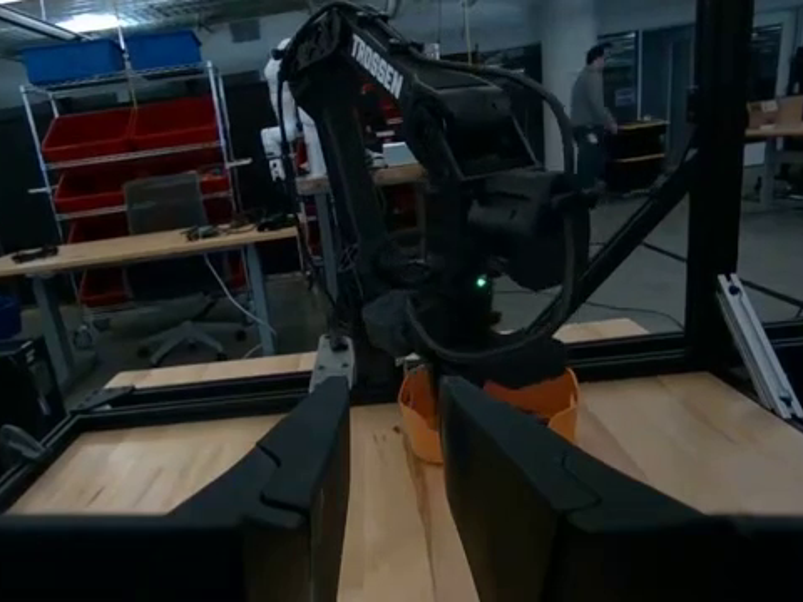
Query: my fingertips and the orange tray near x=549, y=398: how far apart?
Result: Roughly 43.5 cm.
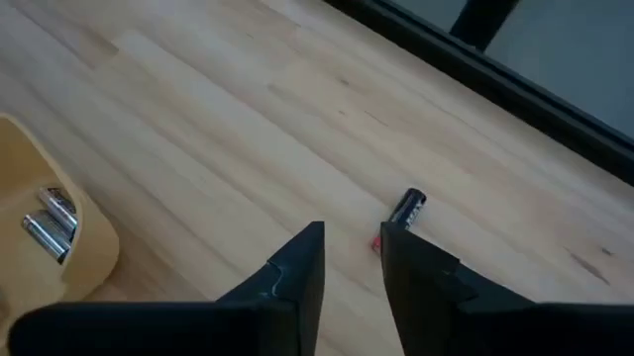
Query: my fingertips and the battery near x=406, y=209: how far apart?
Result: Roughly 10.8 cm.
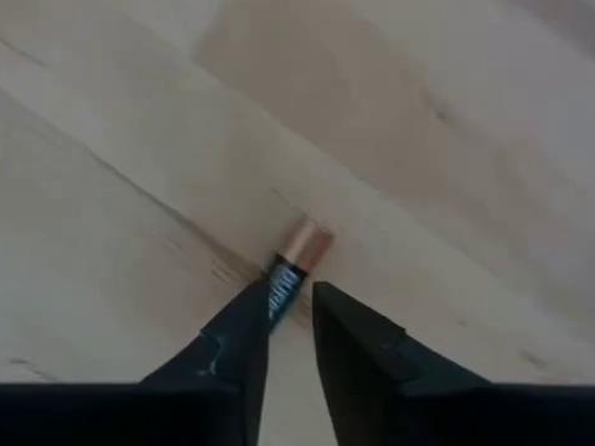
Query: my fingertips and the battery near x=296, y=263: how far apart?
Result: Roughly 2.8 cm.
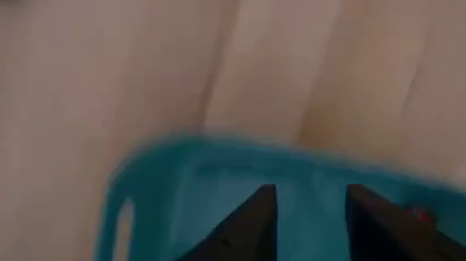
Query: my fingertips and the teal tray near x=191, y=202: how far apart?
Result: Roughly 9.9 cm.
